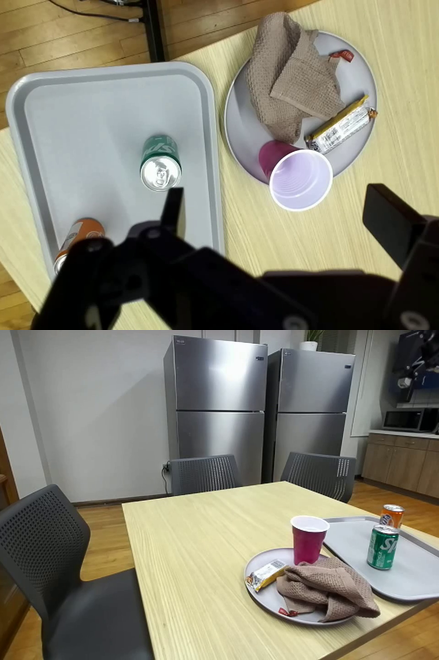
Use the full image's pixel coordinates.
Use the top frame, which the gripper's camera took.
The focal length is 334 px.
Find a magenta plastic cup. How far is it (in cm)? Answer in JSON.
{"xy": [296, 177], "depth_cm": 54.0}
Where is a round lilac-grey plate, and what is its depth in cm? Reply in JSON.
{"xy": [355, 85], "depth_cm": 55.7}
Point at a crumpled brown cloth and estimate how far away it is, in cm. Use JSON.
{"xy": [298, 77], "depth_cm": 47.3}
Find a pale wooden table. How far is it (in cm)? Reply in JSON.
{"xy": [433, 114], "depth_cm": 60.5}
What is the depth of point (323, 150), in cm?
56.0
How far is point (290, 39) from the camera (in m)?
0.468
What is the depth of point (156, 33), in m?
1.104
